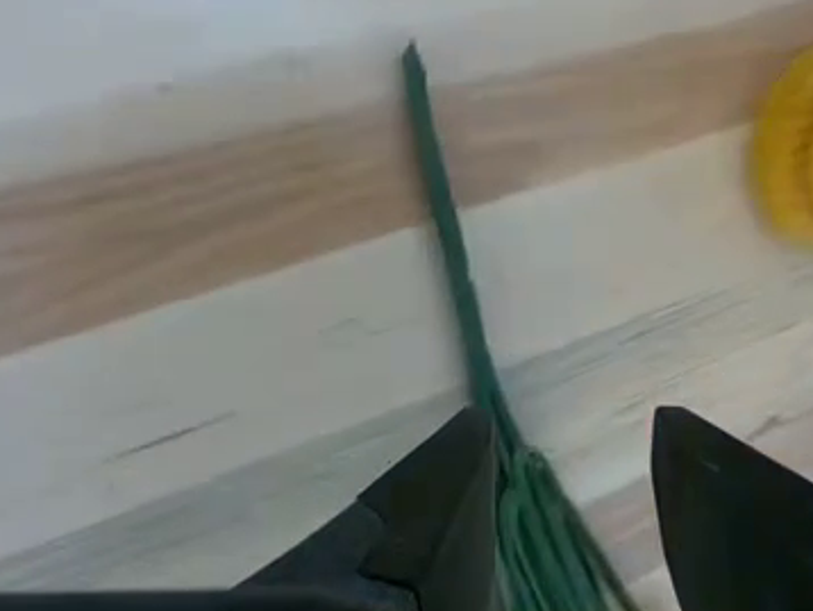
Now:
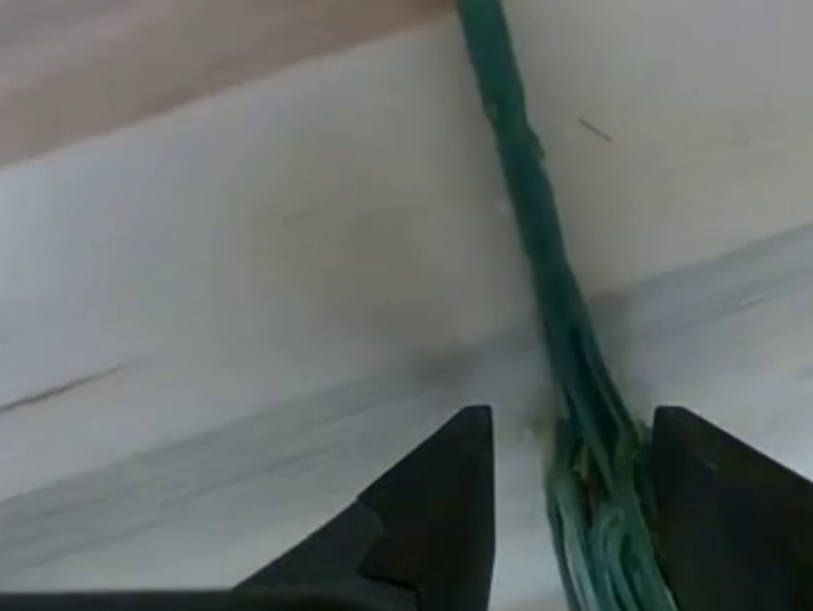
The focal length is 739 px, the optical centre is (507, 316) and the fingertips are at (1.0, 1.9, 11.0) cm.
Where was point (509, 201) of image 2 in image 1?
[456, 315]
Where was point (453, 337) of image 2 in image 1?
[416, 396]
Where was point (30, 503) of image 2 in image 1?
[144, 512]
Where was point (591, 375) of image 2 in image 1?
[501, 415]
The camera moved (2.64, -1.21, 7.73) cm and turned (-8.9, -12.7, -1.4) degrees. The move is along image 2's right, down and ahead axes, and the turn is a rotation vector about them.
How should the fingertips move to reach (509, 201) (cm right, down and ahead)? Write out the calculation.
Same point in image 1: (456, 315)
Lens distortion: small
With the camera's turn undone = (456, 315) rotated by (8.9, 12.7, 1.4) degrees = (623, 199)
Shift in x = 623 − 509 = 114 px
Pixels from centre = 623 − 507 = 116 px
Depth = (focal length × move right − pixels from centre × move ahead) / shift = (739 × 2.64 − 116 × 7.73) / 114 = (1950.96 − 896.68) / 114 = 1054.28 / 114 = 9.2 cm
Right of the camera = (x − centre x) × depth / focal length = (509 − 507) × 9.2 / 739 = 0.0 cm
Down from the camera = (y − centre y) × depth / focal length = (201 − 316) × 9.2 / 739 = -1.4 cm
Offset = (right, down, depth) − fingertips = (0.0, -1.4, 9.2) − (1.0, 1.9, 11.0) = (-1.0, -3.3, -1.8) cm
Would the fingertips close on that exact spot? no
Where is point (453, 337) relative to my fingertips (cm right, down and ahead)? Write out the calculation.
Same point in image 1: (416, 396)
Lens distortion: small
With the camera's turn undone = (416, 396) rotated by (8.9, 12.7, 1.4) degrees = (580, 280)
Shift in x = 580 − 453 = 127 px
Pixels from centre = 580 − 507 = 73 px
Depth = (focal length × move right − pixels from centre × move ahead) / shift = (739 × 2.64 − 73 × 7.73) / 127 = (1950.96 − 564.29) / 127 = 1386.67 / 127 = 10.9 cm
Right of the camera = (x − centre x) × depth / focal length = (453 − 507) × 10.9 / 739 = -0.8 cm
Down from the camera = (y − centre y) × depth / focal length = (337 − 316) × 10.9 / 739 = 0.3 cm
Offset = (right, down, depth) − fingertips = (-0.8, 0.3, 10.9) − (1.0, 1.9, 11.0) = (-1.8, -1.6, -0.1) cm
Would the fingertips close on that exact spot? maybe
